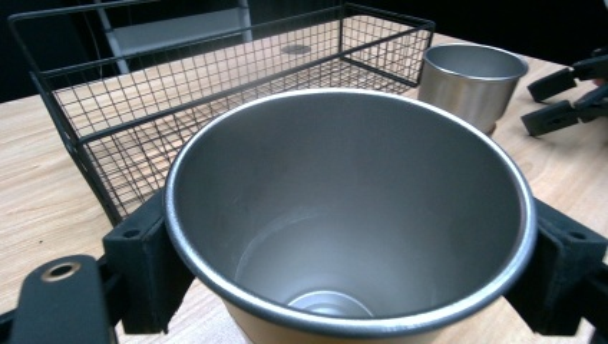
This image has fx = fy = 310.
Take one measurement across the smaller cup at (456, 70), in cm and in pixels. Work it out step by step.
Actual size ≈ 7.7 cm
Endpoints: (425, 55), (509, 98)
Size in pixels = √((509 - 425)² + (98 - 55)²) = 94 px
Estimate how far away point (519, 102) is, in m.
0.37
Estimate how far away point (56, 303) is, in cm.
5.3
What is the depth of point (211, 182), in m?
0.09
